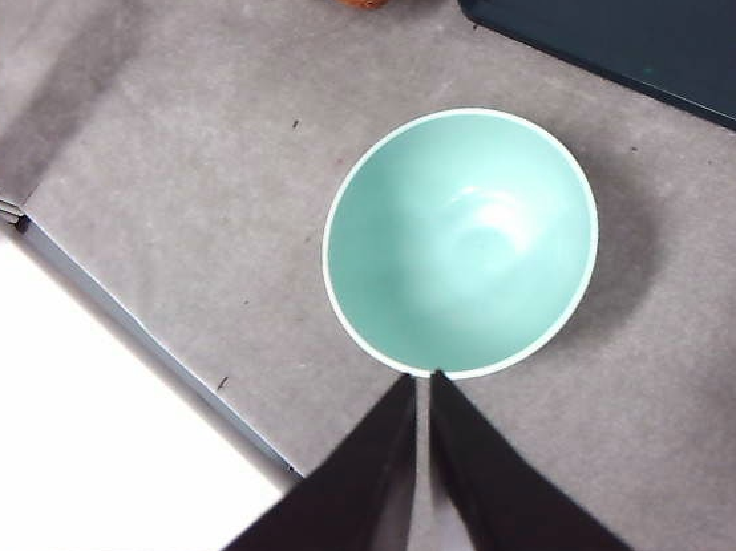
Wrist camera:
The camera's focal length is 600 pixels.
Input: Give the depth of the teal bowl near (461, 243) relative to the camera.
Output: The depth is 30.3 cm.
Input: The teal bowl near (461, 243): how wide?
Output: It's about 11.6 cm across.
